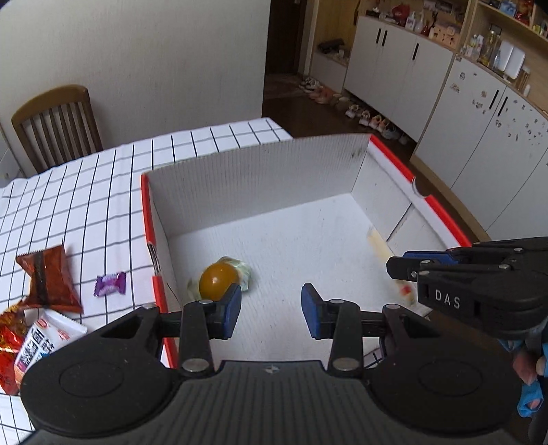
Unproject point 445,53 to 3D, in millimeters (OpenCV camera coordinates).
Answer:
(1096, -1103, 1040)

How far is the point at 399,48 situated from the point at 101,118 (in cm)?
190.5

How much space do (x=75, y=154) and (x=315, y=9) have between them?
2479 mm

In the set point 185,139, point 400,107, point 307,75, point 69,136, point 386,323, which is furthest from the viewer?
point 307,75

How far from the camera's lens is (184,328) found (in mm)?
76

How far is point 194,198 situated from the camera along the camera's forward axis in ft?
0.85

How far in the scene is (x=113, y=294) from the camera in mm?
240

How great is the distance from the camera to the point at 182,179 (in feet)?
0.77

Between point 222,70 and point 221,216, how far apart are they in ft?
3.01

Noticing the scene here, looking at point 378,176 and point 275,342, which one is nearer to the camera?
point 275,342

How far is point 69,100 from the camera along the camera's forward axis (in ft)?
2.06

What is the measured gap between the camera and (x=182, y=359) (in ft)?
0.20

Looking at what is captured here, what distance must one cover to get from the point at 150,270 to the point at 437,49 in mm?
1884

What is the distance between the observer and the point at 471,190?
125.8cm

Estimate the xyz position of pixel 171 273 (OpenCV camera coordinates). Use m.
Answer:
(-0.096, 0.043, 0.231)

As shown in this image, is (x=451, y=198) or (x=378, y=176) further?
(x=451, y=198)

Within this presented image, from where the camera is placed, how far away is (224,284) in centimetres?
22.8

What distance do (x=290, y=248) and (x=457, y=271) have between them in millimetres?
200

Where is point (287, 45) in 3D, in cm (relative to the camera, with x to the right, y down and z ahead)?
(17.3, -195.0, 221.8)

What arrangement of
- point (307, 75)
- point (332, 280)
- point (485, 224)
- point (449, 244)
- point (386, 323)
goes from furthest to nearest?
point (307, 75) > point (485, 224) > point (332, 280) > point (449, 244) > point (386, 323)

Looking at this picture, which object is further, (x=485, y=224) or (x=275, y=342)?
(x=485, y=224)

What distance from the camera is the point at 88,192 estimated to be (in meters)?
0.33

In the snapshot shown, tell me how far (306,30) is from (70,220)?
281.1cm
